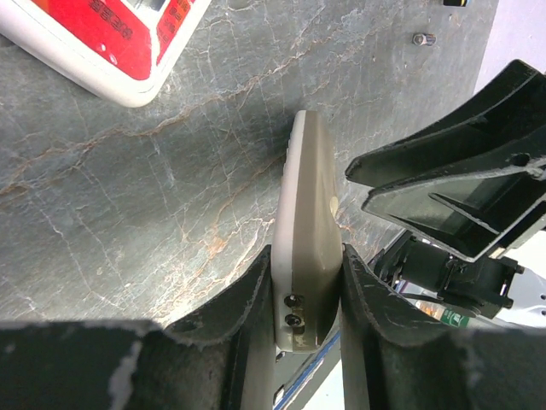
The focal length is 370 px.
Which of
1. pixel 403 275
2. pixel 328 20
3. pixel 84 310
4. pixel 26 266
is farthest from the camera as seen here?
pixel 403 275

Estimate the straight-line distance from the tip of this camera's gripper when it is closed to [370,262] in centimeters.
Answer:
30.4

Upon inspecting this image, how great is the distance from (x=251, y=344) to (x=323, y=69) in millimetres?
185

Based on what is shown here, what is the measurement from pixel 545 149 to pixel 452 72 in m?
0.35

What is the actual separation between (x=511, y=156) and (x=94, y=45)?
18.2 cm

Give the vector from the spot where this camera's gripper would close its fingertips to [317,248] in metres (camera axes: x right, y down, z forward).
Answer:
(-0.002, -0.007, -0.044)

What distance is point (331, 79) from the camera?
229 mm

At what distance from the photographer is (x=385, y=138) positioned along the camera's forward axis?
338 mm

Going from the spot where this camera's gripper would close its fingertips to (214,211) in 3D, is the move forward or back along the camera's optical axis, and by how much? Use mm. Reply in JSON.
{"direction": "forward", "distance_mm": 35}

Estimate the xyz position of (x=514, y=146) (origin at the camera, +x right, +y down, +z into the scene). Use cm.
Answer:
(12.3, -3.0, 17.6)

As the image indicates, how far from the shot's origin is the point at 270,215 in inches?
8.89

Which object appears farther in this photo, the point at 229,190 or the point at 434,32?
the point at 434,32

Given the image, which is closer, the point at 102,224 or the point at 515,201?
the point at 102,224

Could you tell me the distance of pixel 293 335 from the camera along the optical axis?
0.372ft

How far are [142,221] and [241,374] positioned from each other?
0.334ft

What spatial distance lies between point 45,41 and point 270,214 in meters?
0.15

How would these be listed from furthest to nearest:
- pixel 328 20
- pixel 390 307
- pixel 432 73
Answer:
pixel 432 73 → pixel 328 20 → pixel 390 307

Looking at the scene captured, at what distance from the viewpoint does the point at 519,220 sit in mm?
192

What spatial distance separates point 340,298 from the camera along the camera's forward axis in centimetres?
11.9

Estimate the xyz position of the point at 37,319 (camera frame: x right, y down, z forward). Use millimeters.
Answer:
(-80, 39, 134)

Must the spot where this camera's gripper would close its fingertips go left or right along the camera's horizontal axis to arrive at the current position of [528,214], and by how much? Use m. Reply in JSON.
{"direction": "right", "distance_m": 0.127}

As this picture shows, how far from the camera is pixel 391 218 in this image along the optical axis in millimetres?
193

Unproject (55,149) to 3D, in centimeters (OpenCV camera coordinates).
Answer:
(-6.5, -1.7, 11.8)

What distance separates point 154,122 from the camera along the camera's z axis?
0.465ft

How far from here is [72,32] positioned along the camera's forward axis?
96 millimetres

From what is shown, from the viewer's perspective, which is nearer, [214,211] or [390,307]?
[390,307]
